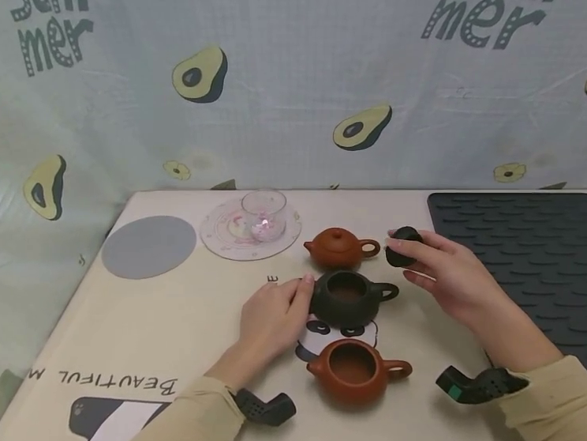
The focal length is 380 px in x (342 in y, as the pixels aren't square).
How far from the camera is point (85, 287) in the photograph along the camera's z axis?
1.834 feet

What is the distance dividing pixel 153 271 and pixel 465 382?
0.438 metres

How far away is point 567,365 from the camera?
14.49 inches

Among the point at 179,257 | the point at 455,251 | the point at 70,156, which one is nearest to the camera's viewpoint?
the point at 455,251

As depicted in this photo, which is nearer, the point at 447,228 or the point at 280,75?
the point at 280,75

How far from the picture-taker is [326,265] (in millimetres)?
567

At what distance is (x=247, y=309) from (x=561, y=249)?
0.497 meters

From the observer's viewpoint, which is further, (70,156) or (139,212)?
(139,212)

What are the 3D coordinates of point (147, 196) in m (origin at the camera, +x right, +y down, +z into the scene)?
(-0.287, -0.052, 0.724)

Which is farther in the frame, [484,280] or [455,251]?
[455,251]

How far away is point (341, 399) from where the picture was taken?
430 millimetres

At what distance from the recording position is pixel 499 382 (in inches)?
15.35

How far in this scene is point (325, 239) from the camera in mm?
568

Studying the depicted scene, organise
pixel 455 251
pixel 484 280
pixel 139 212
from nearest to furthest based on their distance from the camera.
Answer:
pixel 484 280 → pixel 455 251 → pixel 139 212

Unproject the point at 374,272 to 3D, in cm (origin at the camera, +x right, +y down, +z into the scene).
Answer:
(12.0, 8.5, 57.3)

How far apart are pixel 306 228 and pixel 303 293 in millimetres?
185

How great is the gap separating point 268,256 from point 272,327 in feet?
0.576

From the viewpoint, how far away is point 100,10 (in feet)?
1.610

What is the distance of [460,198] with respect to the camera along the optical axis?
713 mm

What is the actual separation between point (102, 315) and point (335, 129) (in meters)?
0.475

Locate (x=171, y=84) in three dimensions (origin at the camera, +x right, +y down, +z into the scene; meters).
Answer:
(-0.189, -0.234, 0.567)

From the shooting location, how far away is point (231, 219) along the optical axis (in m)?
0.676

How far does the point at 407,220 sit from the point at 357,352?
275 mm
